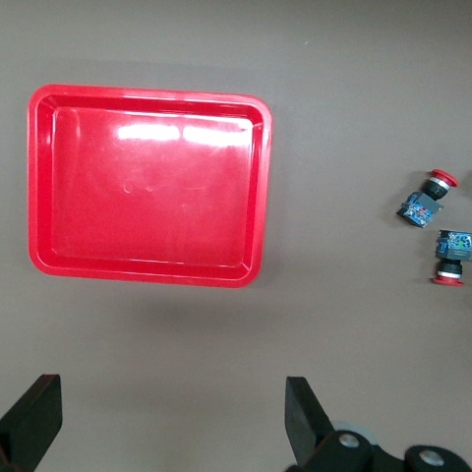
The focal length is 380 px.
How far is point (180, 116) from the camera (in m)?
0.535
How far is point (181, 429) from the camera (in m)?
0.609
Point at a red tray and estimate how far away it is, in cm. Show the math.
Pixel: (148, 179)
Edge pixels: (29, 177), (265, 193)
Span in pixels = √((265 − 29)² + (193 − 177)²) = 237 px
Actual span ≈ 32.7 cm
Distance from the camera = focal length × actual span / span in pixels = 380 × 32.7 / 237 = 52.4 cm
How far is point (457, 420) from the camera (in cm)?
59.5
